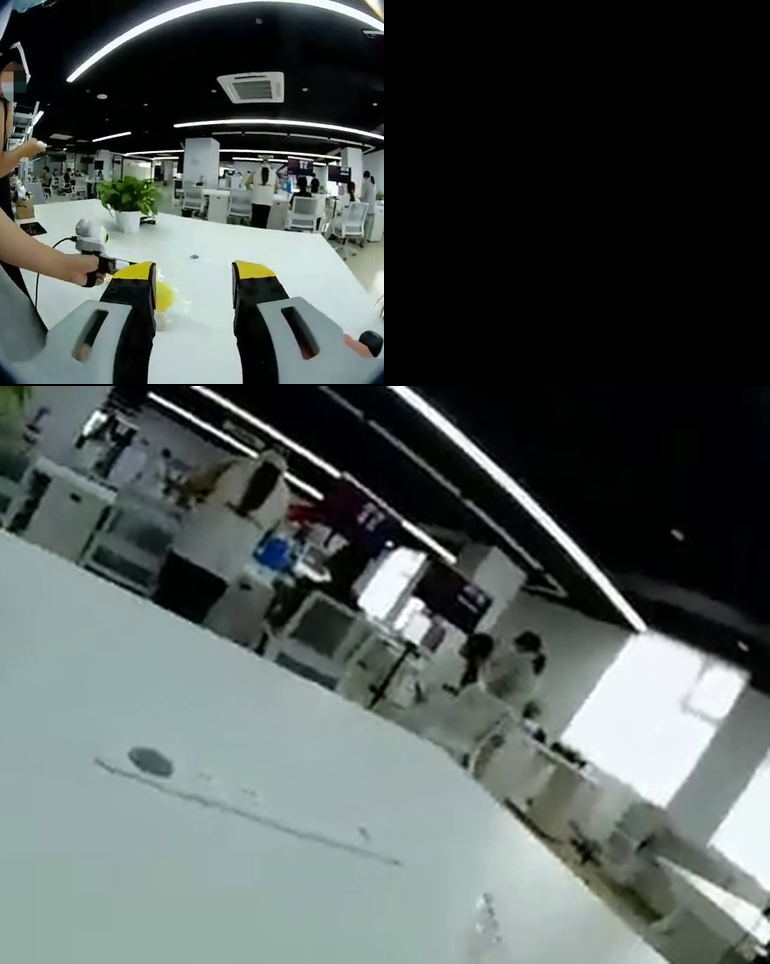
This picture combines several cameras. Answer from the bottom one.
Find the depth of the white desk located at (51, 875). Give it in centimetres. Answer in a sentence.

The white desk located at (51, 875) is at a depth of 20.2cm.

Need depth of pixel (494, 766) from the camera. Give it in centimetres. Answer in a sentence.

The depth of pixel (494, 766) is 410.6cm.

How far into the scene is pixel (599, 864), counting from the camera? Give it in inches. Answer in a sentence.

The z-distance from the camera to pixel (599, 864) is 161.6in.

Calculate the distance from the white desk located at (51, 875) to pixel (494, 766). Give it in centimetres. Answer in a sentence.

Taking depth into account, the white desk located at (51, 875) and pixel (494, 766) are 409.9cm apart.

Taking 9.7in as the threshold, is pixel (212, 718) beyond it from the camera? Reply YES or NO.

YES

